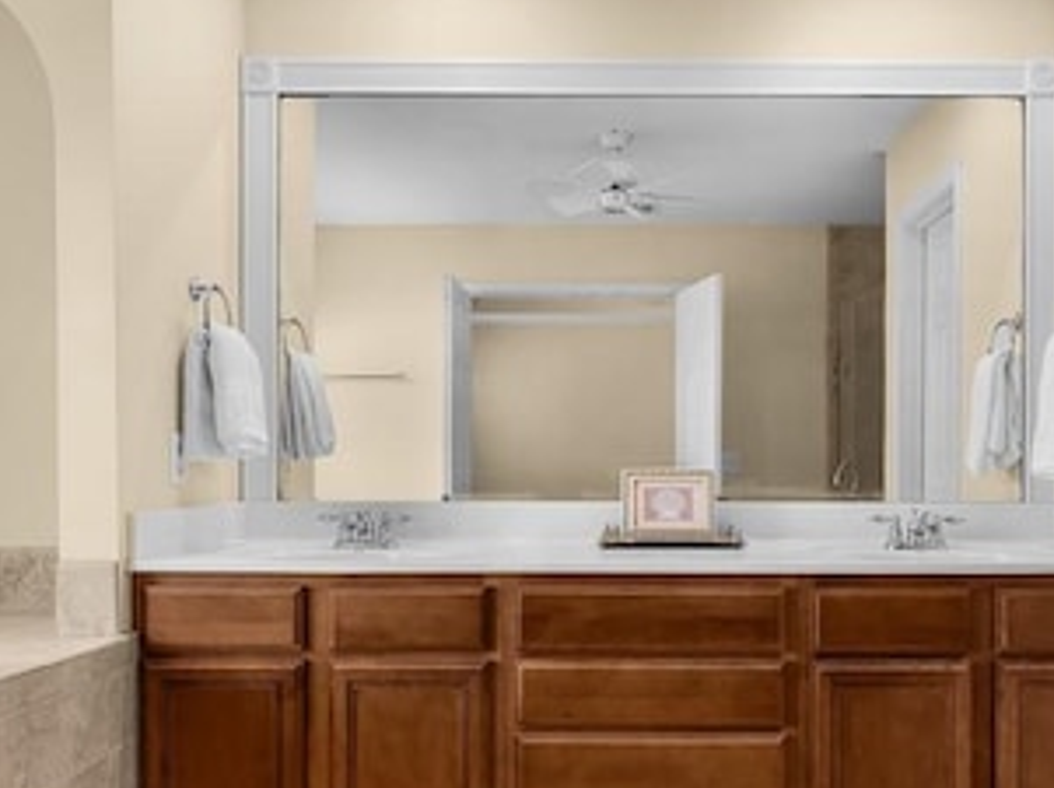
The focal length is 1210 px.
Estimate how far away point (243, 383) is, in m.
2.670
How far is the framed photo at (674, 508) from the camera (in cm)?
297.5
